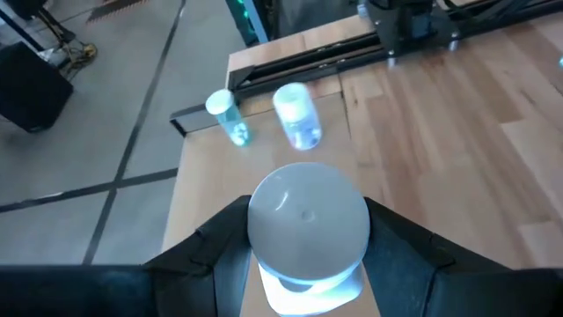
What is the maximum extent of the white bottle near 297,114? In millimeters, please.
I'd guess 67 millimeters.

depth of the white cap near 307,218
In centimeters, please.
Depth: 8.9 centimeters.

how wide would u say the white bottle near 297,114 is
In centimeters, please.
3.5 centimeters, roughly.

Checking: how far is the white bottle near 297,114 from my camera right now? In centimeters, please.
It's about 25.2 centimeters away.

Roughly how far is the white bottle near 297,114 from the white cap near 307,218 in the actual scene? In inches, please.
6.9 inches or so.

